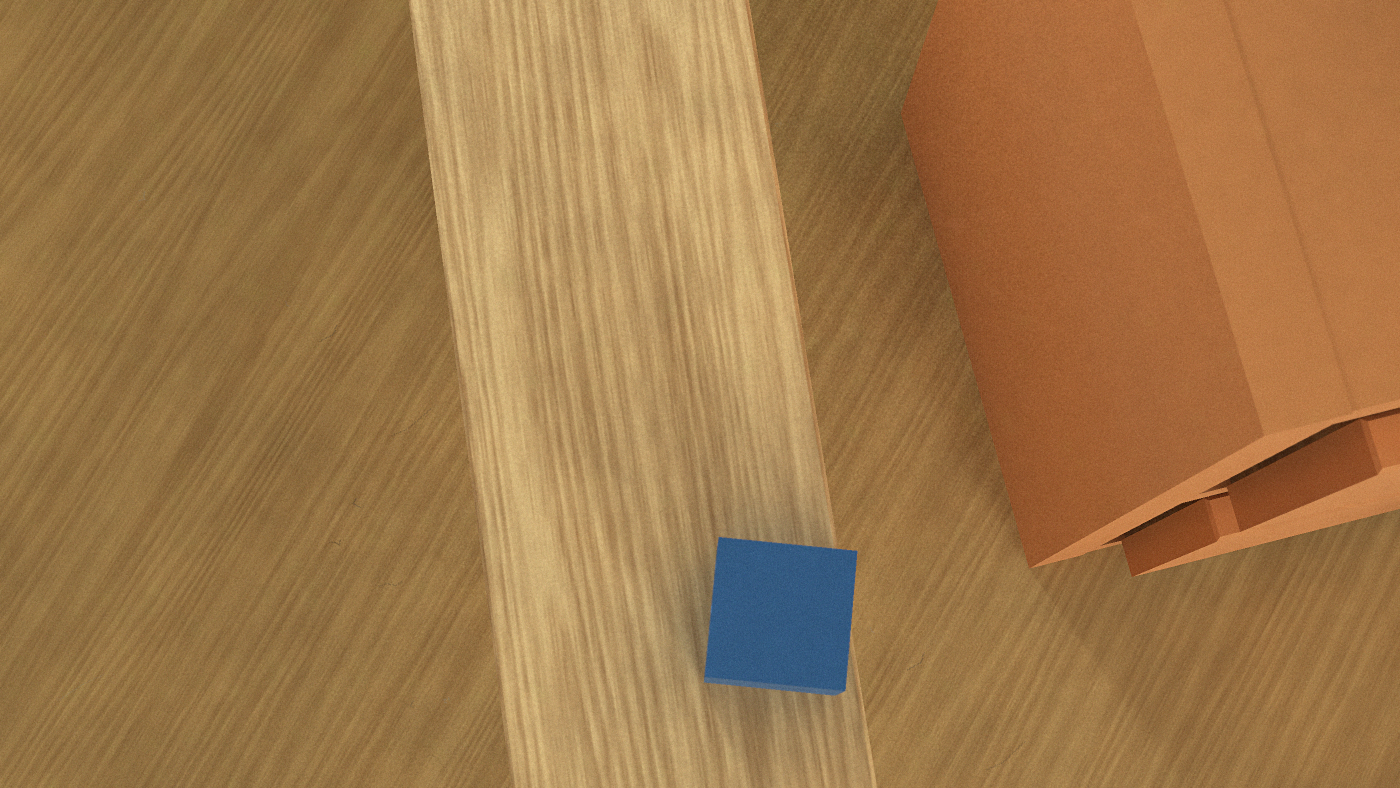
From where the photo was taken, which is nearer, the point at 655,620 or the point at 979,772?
the point at 655,620

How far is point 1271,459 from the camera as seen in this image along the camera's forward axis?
0.476m

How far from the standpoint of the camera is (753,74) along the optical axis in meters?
0.475

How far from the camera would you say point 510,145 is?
0.472 m

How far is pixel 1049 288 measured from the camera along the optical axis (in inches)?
20.88

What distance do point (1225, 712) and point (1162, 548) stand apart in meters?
0.088

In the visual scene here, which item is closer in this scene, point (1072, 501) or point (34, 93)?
point (1072, 501)

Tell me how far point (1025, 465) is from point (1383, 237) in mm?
231

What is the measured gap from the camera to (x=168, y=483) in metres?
0.654

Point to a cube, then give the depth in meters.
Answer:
(781,616), 0.423 meters

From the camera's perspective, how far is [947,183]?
0.630 m

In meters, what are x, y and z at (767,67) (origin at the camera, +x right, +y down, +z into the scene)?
(0.023, -0.111, 0.682)

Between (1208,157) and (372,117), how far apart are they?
35.5 cm

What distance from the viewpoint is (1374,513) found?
0.620m

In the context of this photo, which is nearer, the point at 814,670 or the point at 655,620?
the point at 814,670

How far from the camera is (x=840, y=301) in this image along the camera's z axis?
66.7cm

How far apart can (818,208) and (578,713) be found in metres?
0.270

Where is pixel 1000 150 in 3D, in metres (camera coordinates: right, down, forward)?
(0.082, -0.067, 0.547)
